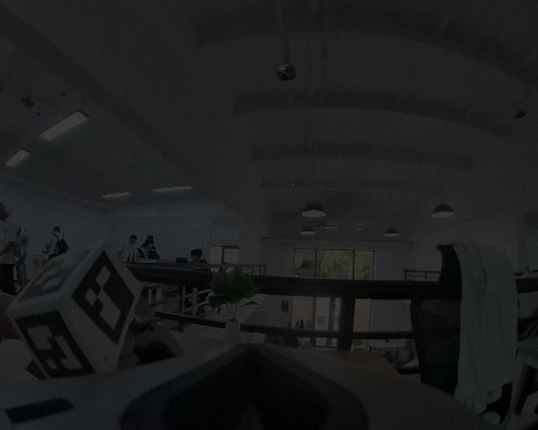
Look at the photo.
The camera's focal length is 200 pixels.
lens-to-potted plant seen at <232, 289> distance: 0.52 m
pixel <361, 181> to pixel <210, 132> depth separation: 2.55 m
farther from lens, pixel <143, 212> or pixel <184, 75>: pixel <143, 212>
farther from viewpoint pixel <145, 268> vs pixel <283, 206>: pixel <283, 206>
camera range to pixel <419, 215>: 5.42 m
